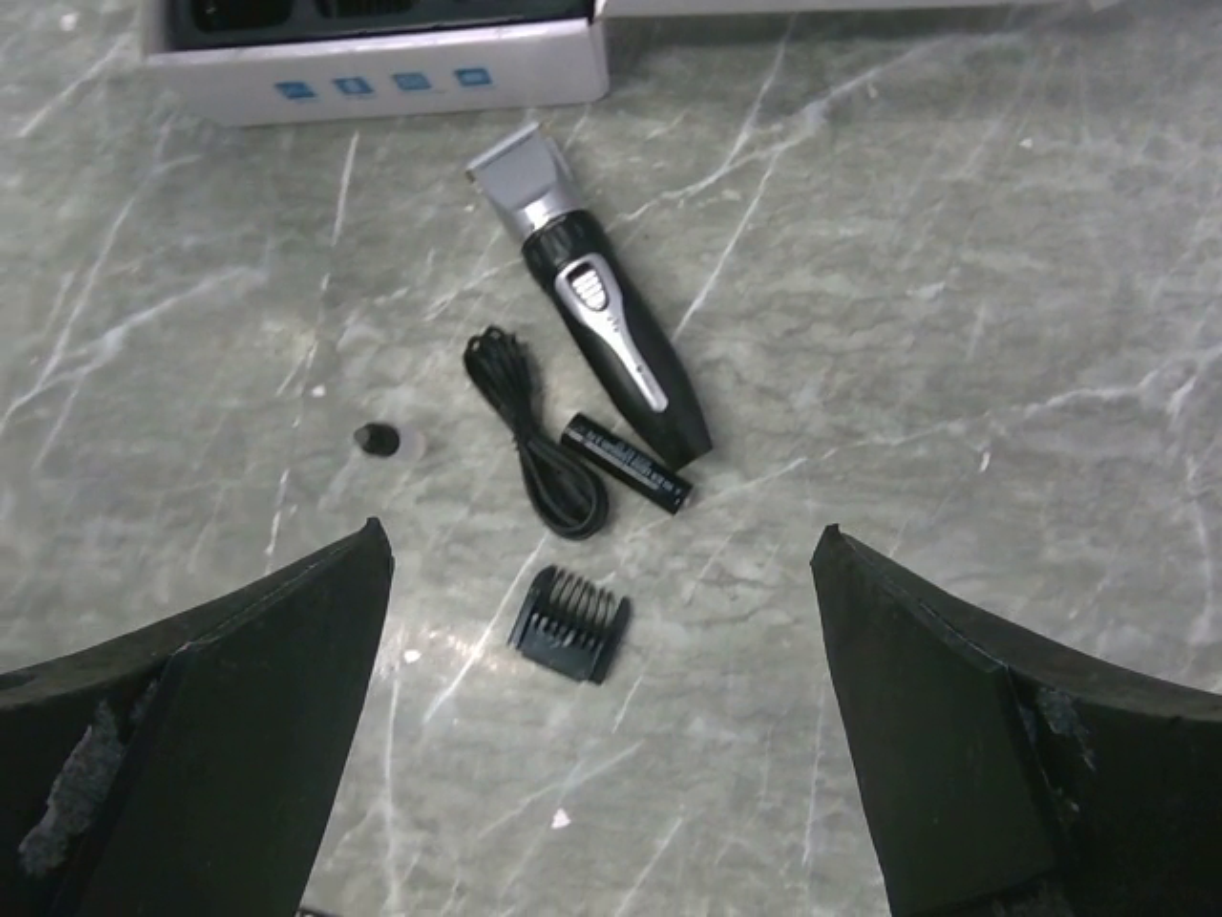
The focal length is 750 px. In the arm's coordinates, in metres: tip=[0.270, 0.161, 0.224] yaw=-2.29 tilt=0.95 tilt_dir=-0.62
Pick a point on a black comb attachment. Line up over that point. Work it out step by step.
Black comb attachment: pixel (569, 625)
Going straight down, the gripper lands at: (677, 524)
Error right in the image ≈ -0.050 m
Error up in the image ≈ -0.048 m
Image right, in the arm's axes = (cos(yaw), sin(yaw)) = (cos(-2.29), sin(-2.29)) = (-0.659, -0.752)
Image up, in the arm's axes = (-sin(yaw), cos(yaw)) = (0.752, -0.659)
Move = error right · image right + error up · image up = -0.050 · (-0.659, -0.752) + (-0.048) · (0.752, -0.659) = (-0.003, 0.069) m
New position = tip + move = (0.270, 0.161) + (-0.003, 0.069) = (0.267, 0.230) m
Length of the move = √((-0.003)² + 0.069²) = 0.069 m
Lined up to begin with (within 0.02 m)? 0.069 ≥ 0.02, so no
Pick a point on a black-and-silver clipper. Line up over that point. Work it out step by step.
Black-and-silver clipper: pixel (524, 176)
Going straight down, the gripper lands at: (677, 524)
Error right in the image ≈ -0.067 m
Error up in the image ≈ 0.159 m
Image right, in the arm's axes = (cos(yaw), sin(yaw)) = (cos(-2.29), sin(-2.29)) = (-0.659, -0.752)
Image up, in the arm's axes = (-sin(yaw), cos(yaw)) = (0.752, -0.659)
Move = error right · image right + error up · image up = -0.067 · (-0.659, -0.752) + 0.159 · (0.752, -0.659) = (0.164, -0.054) m
New position = tip + move = (0.270, 0.161) + (0.164, -0.054) = (0.434, 0.107) m
Length of the move = √(0.164² + (-0.054)²) = 0.173 m
Lined up to begin with (within 0.02 m)? 0.173 ≥ 0.02, so no
